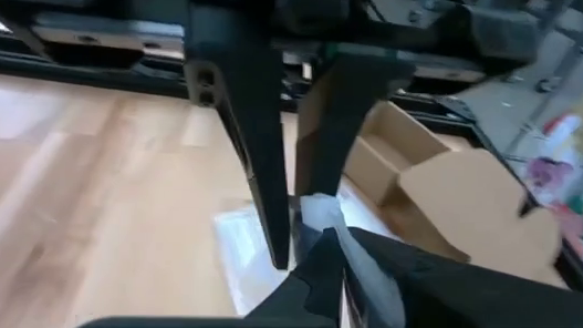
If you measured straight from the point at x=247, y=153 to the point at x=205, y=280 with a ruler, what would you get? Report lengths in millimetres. 197 mm
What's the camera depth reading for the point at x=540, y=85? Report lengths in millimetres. 3050 mm
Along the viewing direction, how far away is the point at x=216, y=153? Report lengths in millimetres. 407 mm
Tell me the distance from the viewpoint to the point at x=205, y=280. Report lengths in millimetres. 285 mm
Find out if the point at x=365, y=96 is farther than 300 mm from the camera nope
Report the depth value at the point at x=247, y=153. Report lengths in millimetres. 122 mm
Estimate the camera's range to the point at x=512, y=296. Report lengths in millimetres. 49 mm
